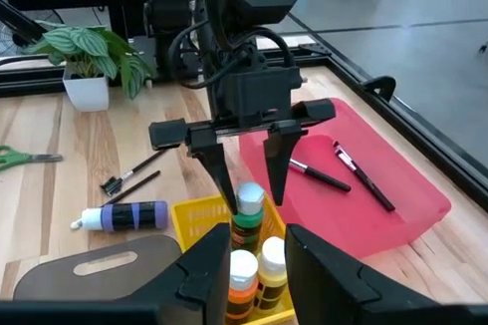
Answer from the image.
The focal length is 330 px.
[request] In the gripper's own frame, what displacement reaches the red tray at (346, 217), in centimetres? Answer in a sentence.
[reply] In the tool frame, the offset from the fingertips to the red tray at (346, 217) is 14.9 cm right, 14.7 cm down and 29.9 cm forward.
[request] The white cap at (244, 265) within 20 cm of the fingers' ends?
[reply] yes
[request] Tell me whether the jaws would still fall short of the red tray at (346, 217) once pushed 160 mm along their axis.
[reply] yes
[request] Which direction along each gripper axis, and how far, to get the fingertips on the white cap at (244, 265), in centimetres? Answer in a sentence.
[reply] The TCP reaches the white cap at (244, 265) after a tool-frame translation of 0.2 cm right, 10.2 cm down and 12.6 cm forward.
